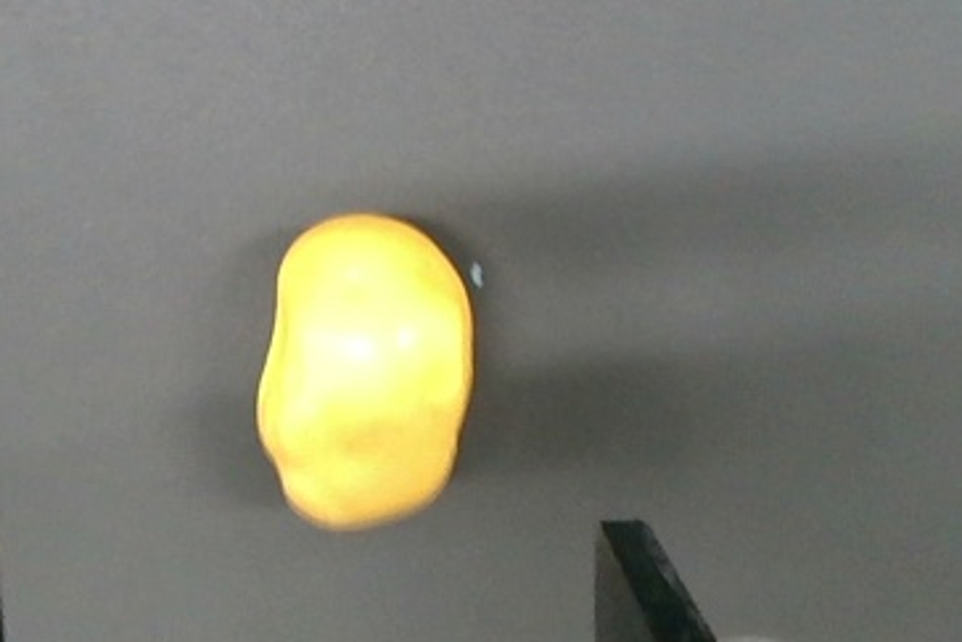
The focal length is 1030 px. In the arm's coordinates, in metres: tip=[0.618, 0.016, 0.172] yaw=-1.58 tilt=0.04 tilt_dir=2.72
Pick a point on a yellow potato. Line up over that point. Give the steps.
Yellow potato: at (366, 384)
Going straight down, the gripper lands at: (334, 376)
Gap right in the picture ≈ 0.009 m
Gap up in the picture ≈ -0.003 m
Picture right, in the arm's axes = (cos(yaw), sin(yaw)) = (cos(-1.58), sin(-1.58)) = (-0.009, -1.000)
Picture up, in the arm's axes = (-sin(yaw), cos(yaw)) = (1.000, -0.009)
Move = gap right × picture right + gap up × picture up = 0.009 × (-0.009, -1.000) + (-0.003) × (1.000, -0.009) = (-0.003, -0.009) m
Goal = tip + move = (0.618, 0.016) + (-0.003, -0.009) = (0.615, 0.007) m
Length of the move = √((-0.003)² + (-0.009)²) = 0.009 m
Lined up already (within 0.02 m)? 0.009 < 0.02, so yes
